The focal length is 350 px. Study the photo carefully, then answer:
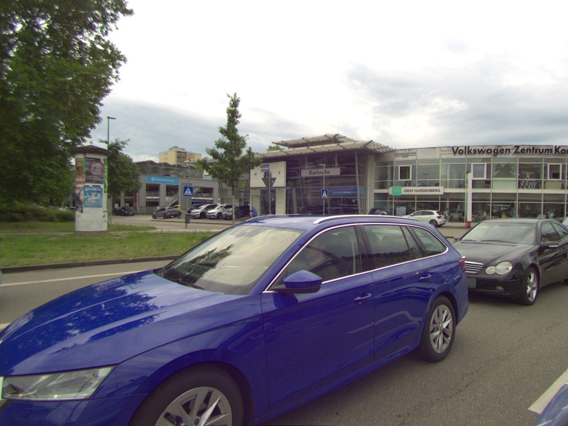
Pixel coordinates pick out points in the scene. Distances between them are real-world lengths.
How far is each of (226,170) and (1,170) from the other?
15179 mm

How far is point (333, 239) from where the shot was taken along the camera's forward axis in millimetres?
3128

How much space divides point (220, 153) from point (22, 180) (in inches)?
571

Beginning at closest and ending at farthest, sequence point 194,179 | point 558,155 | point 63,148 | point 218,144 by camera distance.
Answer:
1. point 218,144
2. point 63,148
3. point 558,155
4. point 194,179

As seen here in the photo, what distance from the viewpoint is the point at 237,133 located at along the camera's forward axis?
683 inches

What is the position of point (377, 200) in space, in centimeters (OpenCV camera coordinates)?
(977, -125, 3633)

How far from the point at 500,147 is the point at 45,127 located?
3498 cm

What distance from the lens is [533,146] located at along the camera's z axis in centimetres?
3078

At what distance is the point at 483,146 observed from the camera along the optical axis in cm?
3159

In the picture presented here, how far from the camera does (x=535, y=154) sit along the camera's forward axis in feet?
101

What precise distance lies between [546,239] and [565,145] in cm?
3195

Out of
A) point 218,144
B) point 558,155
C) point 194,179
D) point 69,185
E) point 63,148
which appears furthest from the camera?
point 194,179

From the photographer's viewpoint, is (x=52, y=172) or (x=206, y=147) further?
(x=52, y=172)

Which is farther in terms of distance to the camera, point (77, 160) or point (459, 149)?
point (459, 149)

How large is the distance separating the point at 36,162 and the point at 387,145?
27760mm

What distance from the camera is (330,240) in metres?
3.17

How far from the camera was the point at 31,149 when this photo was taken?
26338mm

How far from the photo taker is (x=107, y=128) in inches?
1152

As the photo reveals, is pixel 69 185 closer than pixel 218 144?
No

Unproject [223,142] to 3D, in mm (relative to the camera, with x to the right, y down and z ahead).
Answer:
(-2760, -3119, 16193)

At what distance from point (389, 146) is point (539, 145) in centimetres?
1294

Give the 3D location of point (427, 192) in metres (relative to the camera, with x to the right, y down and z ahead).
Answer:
(13.74, -1.83, 33.19)

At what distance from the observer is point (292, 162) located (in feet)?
136
